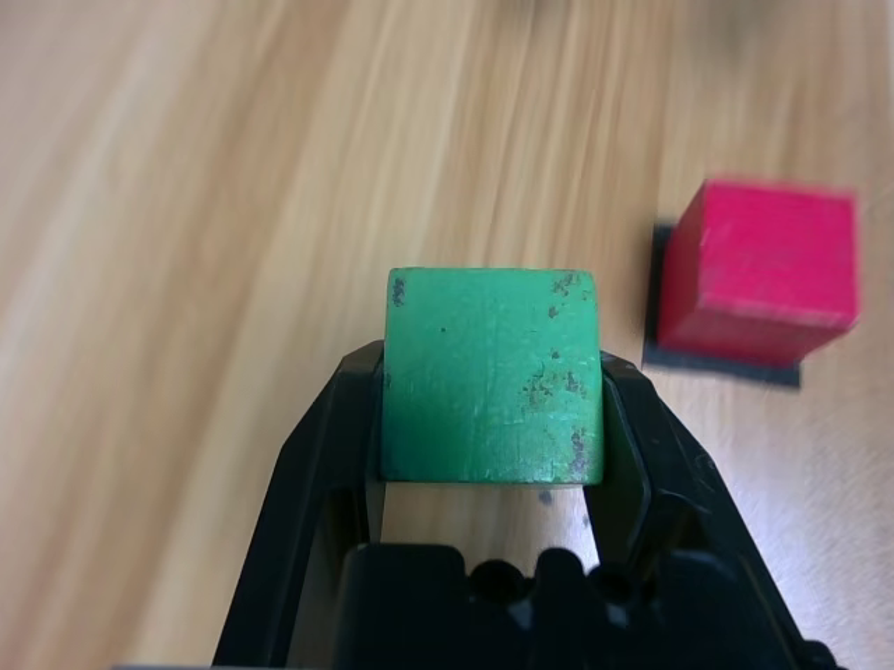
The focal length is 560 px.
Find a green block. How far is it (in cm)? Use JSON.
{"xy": [492, 374], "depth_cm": 10.0}
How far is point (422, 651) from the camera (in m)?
0.054
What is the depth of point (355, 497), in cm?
7.8
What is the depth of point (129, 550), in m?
0.168
